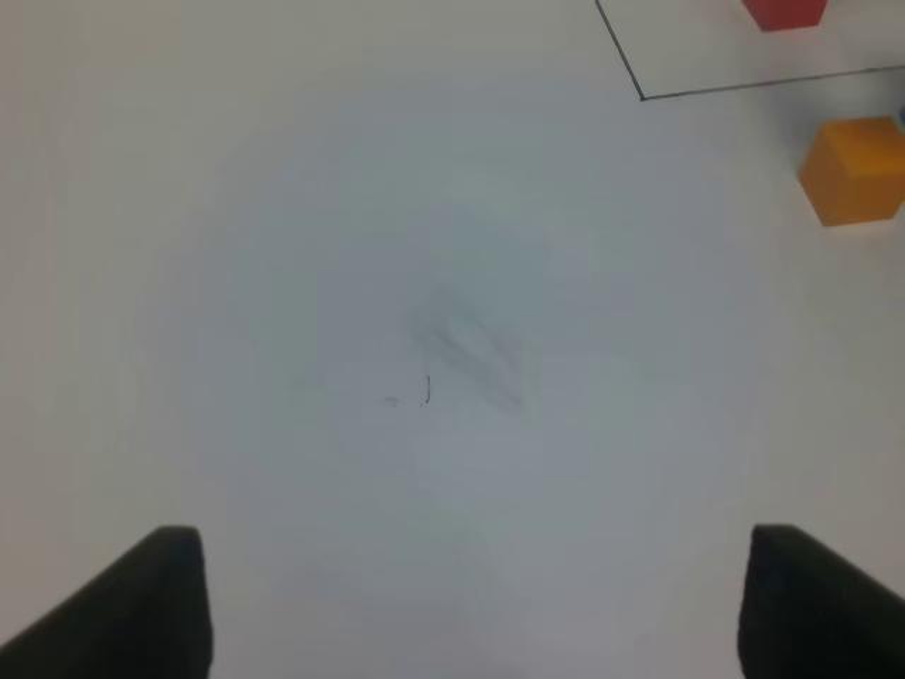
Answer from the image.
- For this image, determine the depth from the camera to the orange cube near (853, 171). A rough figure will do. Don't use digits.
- forty-four centimetres
